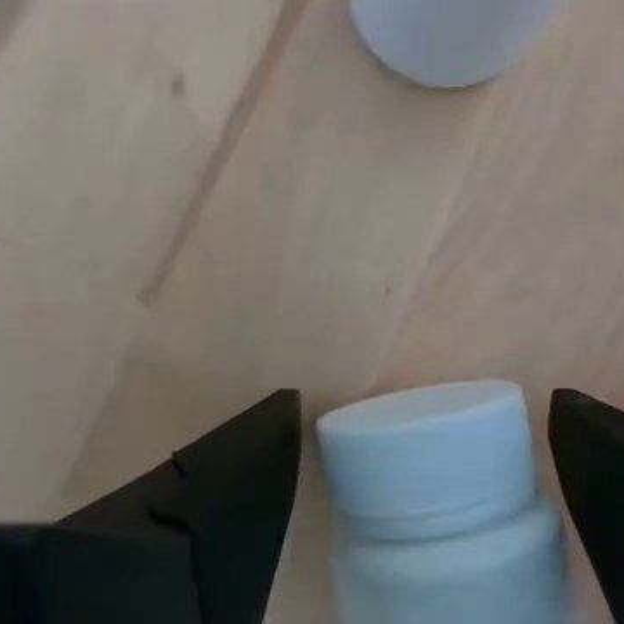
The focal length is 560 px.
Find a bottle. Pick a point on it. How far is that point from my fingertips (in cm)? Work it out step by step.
Where the fingertips would meet: at (422, 409), depth ≈ 10.9 cm
Bottle: at (448, 539), depth ≈ 8.7 cm
Forward = object depth - fingertip depth = 8.7 - 10.9 = -2.2 cm
Right of the fingertips ≈ 0.2 cm
Down from the fingertips ≈ 1.7 cm
Total distance = sqrt(forward^2 + right^2 + down^2) = sqrt((-2.2)^2 + 0.2^2 + 1.7^2) = 2.8 cm
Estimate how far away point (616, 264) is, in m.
0.12
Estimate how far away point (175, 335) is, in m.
0.11
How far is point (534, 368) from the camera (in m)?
0.12
